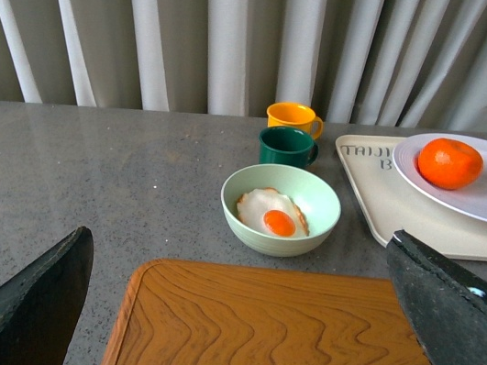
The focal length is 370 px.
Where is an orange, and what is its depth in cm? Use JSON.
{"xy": [448, 162], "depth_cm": 47.0}
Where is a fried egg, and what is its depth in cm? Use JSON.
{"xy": [266, 210], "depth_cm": 42.2}
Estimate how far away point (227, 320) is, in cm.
31.8
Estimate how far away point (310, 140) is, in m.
0.487
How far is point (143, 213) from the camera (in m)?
0.457
